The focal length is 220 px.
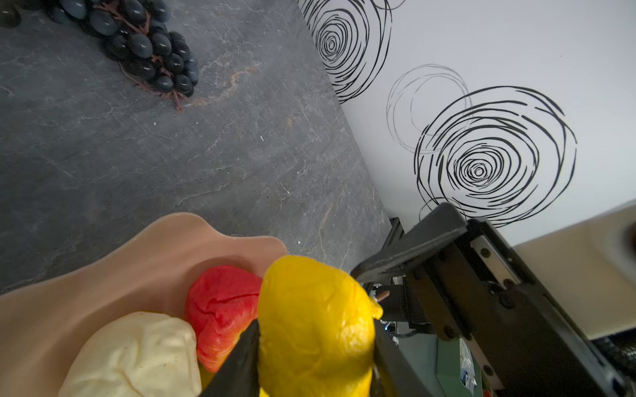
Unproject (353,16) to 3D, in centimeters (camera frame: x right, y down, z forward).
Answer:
(9.7, -45.5, 58.1)

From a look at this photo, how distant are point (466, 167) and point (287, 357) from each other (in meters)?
0.646

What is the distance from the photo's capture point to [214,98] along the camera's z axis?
0.992 ft

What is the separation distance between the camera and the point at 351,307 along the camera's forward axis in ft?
0.236

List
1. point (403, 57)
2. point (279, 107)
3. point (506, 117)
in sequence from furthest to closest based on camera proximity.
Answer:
point (403, 57)
point (506, 117)
point (279, 107)

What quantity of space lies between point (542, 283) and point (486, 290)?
30 millimetres

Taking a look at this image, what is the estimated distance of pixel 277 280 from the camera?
0.078 m

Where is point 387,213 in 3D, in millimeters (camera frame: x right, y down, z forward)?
(228, 36, 711)

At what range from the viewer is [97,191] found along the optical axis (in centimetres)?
18.8

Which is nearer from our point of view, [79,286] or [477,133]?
[79,286]

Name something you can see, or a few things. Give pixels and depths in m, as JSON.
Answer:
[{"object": "yellow lemon", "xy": [310, 320], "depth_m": 0.068}]

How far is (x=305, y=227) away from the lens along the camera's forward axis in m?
0.372

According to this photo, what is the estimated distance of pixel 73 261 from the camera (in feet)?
0.547

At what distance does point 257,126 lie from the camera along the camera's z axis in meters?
0.350

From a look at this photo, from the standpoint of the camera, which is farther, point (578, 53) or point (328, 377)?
point (578, 53)

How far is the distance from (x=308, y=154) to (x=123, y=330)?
0.355 meters

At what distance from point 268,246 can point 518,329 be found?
7.63 inches

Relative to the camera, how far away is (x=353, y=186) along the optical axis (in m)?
0.537
